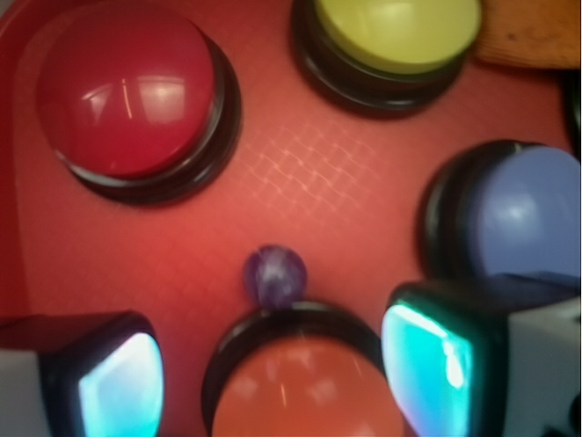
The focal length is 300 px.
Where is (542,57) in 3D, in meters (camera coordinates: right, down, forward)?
(0.133, -0.082, 0.132)

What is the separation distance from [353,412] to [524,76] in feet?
0.61

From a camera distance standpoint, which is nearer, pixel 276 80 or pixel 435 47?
pixel 435 47

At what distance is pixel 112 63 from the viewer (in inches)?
4.08

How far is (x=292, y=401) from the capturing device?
103 mm

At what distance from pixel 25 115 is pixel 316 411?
0.603 ft

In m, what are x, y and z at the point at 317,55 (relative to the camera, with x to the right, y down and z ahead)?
(0.018, -0.072, 0.126)

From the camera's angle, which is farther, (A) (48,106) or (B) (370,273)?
(B) (370,273)

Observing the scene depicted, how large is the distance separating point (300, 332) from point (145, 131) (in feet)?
0.30

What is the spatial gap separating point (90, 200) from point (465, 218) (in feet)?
0.52

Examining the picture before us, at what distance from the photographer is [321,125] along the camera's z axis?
5.50 inches

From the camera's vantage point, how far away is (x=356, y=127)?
0.14m

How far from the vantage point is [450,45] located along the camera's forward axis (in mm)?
111

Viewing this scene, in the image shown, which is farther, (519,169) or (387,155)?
(387,155)

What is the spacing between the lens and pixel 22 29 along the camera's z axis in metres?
0.14

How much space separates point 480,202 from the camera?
0.357 ft

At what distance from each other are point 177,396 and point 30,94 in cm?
16.1

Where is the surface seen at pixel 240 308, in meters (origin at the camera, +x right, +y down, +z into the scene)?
(-0.016, 0.038, 0.133)

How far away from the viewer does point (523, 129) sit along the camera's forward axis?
0.15 m

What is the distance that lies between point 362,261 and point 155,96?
10.9 centimetres

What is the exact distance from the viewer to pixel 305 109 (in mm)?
140
